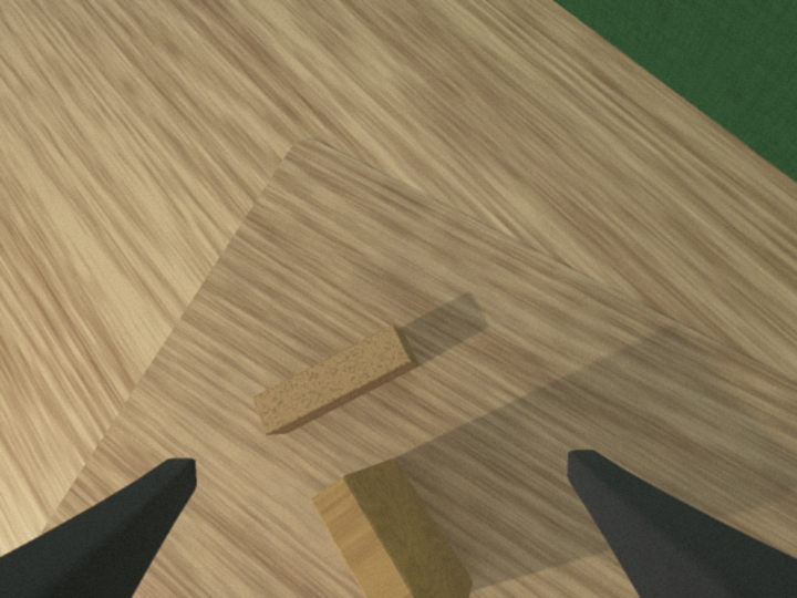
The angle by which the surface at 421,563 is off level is 90°.
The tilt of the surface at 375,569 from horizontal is 0°.
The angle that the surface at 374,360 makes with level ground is 0°.
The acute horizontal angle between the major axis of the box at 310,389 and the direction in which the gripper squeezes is 25°.
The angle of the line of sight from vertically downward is 17°.
